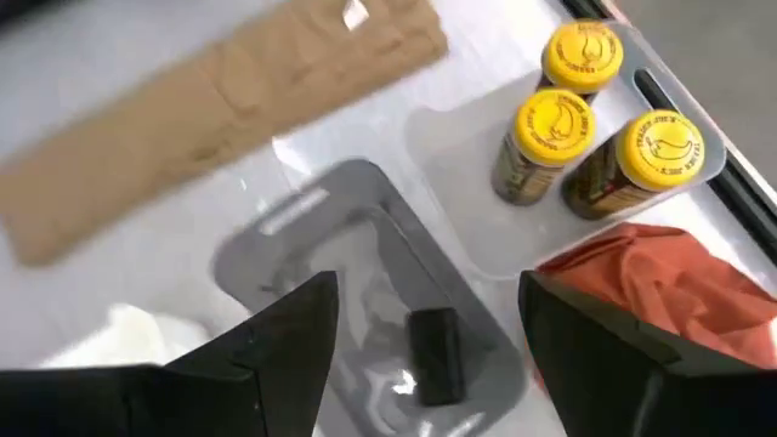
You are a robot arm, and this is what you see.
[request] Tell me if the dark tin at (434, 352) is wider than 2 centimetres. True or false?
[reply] true
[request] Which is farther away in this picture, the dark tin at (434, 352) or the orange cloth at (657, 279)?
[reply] orange cloth
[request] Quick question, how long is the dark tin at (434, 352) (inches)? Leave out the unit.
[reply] 2.3
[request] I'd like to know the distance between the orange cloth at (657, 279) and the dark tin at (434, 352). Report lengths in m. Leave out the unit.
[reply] 0.177
